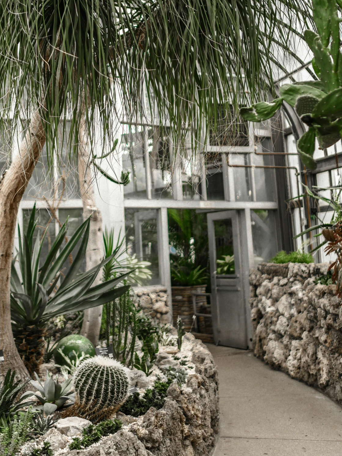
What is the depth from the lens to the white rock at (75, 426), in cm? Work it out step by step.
Opposite edges: (56, 428), (91, 422)
True size parallel to the image plane ~ 15.1 cm
Size in pixels = sqrt((91 - 56)**2 + (428 - 422)**2) = 36 px
Focal length ~ 560 px
Depth = focal length * true size / size in pixels = 560 * 15.1 / 36 = 234.9 cm
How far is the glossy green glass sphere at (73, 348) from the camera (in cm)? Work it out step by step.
Opposite edges: (52, 354), (92, 343)
True size parallel to the image plane ~ 25.7 cm
Size in pixels = sqrt((92 - 52)**2 + (354 - 343)**2) = 41 px
Depth = focal length * true size / size in pixels = 560 * 25.7 / 41 = 351.0 cm
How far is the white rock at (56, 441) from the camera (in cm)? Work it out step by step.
Opposite edges: (48, 430), (64, 448)
True size parallel to the image plane ~ 9.7 cm
Size in pixels = sqrt((64 - 48)**2 + (448 - 430)**2) = 24 px
Depth = focal length * true size / size in pixels = 560 * 9.7 / 24 = 226.3 cm
